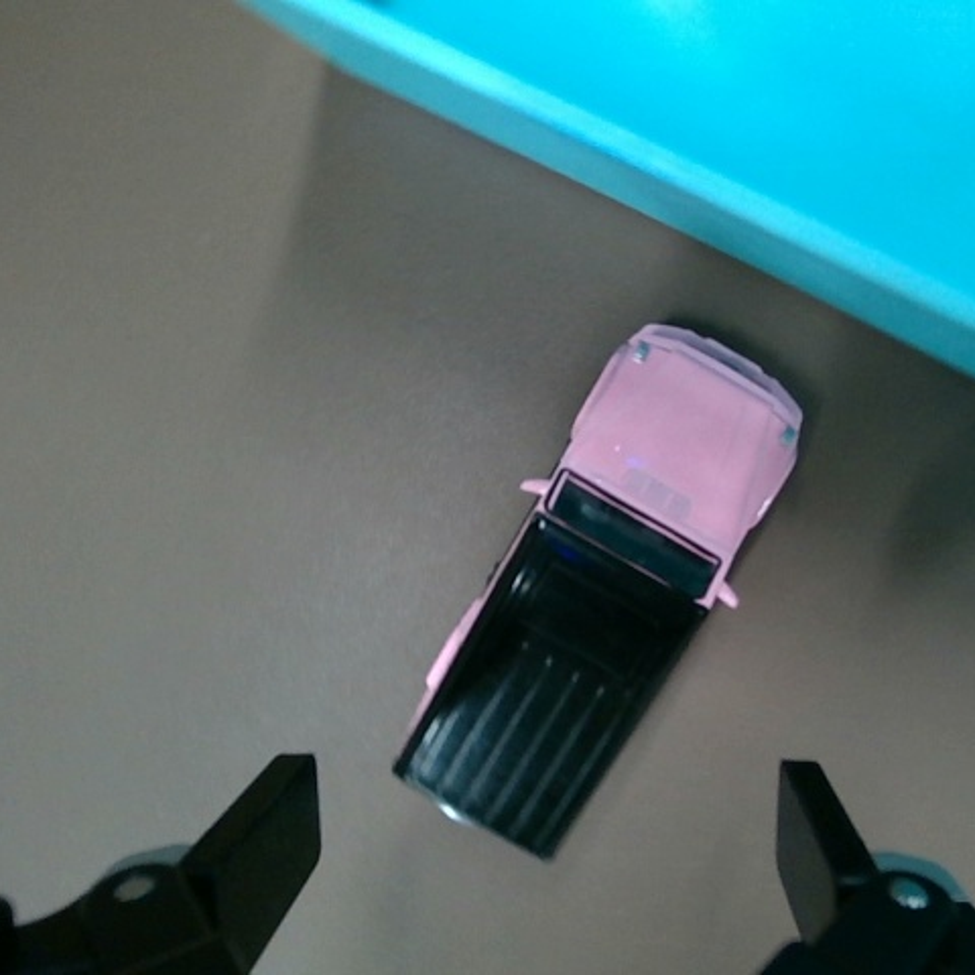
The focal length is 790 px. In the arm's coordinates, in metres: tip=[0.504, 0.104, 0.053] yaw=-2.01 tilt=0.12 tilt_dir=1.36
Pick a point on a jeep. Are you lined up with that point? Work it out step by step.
Jeep: at (622, 579)
Where the gripper would land: (568, 735)
Offset right in the picture: about 0.013 m
Offset up in the picture: about 0.037 m
Picture right, in the arm's axes = (cos(yaw), sin(yaw)) = (cos(-2.01), sin(-2.01)) = (-0.425, -0.905)
Picture up, in the arm's axes = (-sin(yaw), cos(yaw)) = (0.905, -0.425)
Move = offset right * picture right + offset up * picture up = 0.013 * (-0.425, -0.905) + 0.037 * (0.905, -0.425) = (0.028, -0.027) m
Target = tip + move = (0.504, 0.104) + (0.028, -0.027) = (0.532, 0.077) m
Distance to move = sqrt(0.028^2 + (-0.027)^2) = 0.039 m
Lined up (within 0.02 m)? 0.039 >= 0.02, so no
